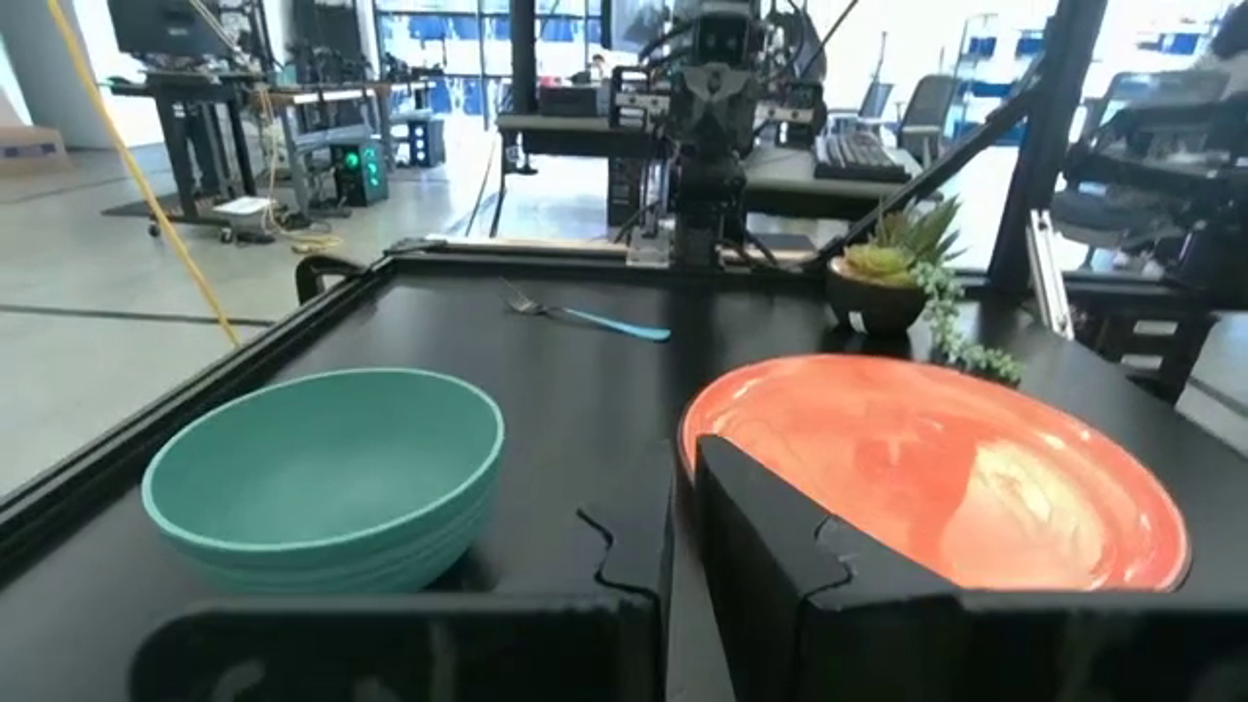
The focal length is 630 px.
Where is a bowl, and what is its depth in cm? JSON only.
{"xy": [318, 488], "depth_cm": 33.9}
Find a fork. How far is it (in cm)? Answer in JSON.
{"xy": [521, 303], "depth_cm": 65.3}
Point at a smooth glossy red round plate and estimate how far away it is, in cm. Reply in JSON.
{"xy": [977, 478], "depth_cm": 37.1}
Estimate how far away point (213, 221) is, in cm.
381.0
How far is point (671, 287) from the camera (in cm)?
71.4
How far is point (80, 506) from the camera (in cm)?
33.8
